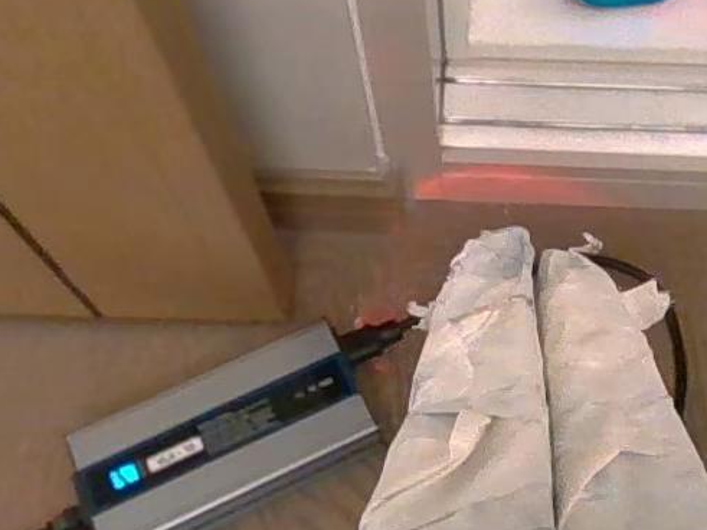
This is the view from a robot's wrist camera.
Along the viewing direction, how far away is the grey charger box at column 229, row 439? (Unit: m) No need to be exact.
0.72 metres.
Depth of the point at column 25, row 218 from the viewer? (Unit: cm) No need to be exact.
67 centimetres.
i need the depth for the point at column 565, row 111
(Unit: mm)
797 millimetres.
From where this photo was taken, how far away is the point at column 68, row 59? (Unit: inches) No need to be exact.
20 inches.
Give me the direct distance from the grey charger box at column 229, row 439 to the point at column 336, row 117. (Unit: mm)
262 millimetres.
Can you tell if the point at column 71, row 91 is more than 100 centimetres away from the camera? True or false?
False.
